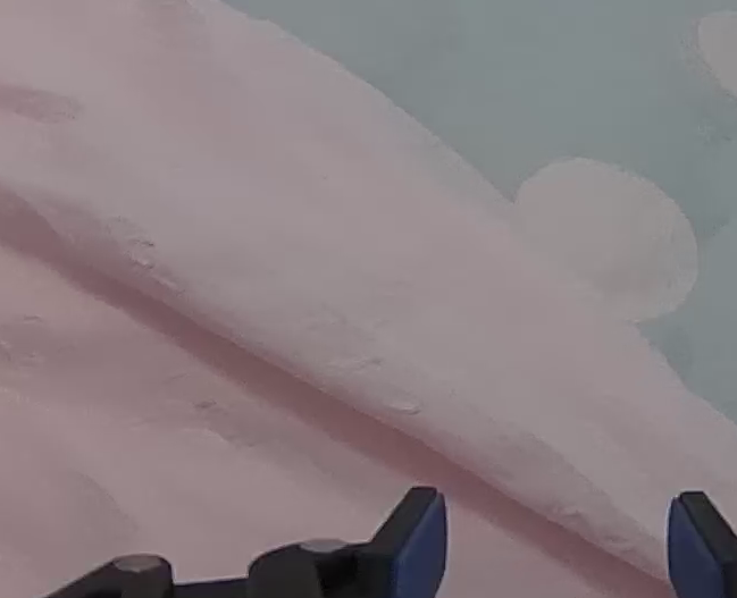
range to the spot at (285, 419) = 24.9 cm
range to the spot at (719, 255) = 30.3 cm
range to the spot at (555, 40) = 35.9 cm
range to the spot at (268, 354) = 24.5 cm
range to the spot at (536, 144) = 32.5 cm
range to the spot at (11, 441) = 24.8 cm
